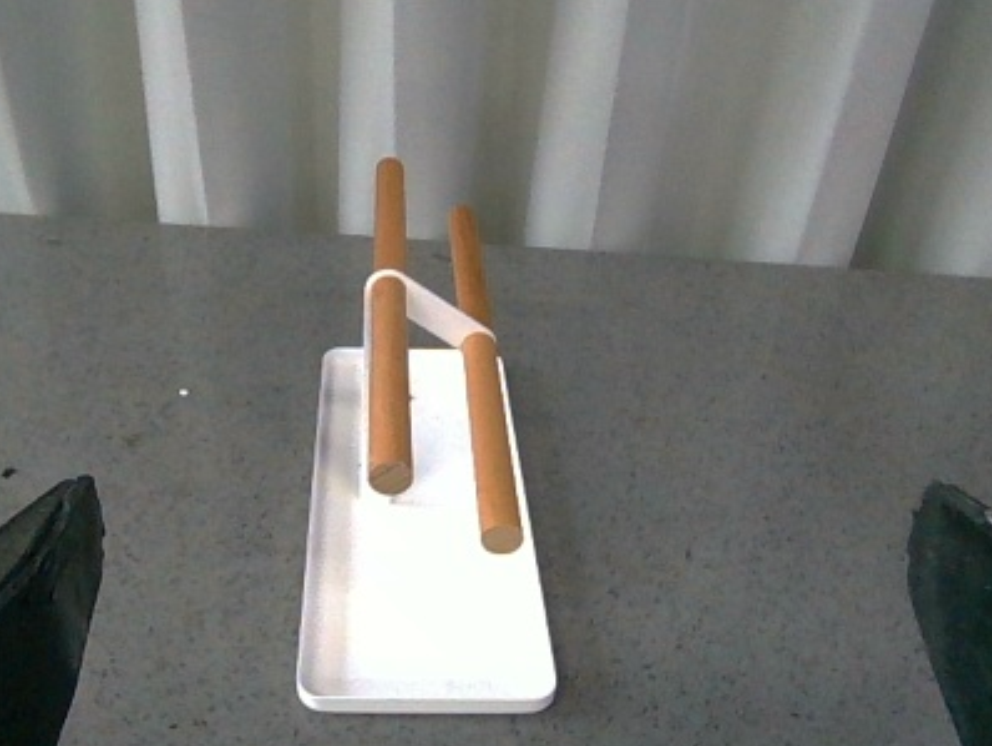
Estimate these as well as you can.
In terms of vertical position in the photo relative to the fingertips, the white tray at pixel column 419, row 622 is further down.
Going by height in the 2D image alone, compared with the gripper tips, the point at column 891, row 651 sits lower.
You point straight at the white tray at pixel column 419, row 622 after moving 0.002 metres left and 0.267 metres down.
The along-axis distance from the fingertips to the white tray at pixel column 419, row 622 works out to 0.233 metres.
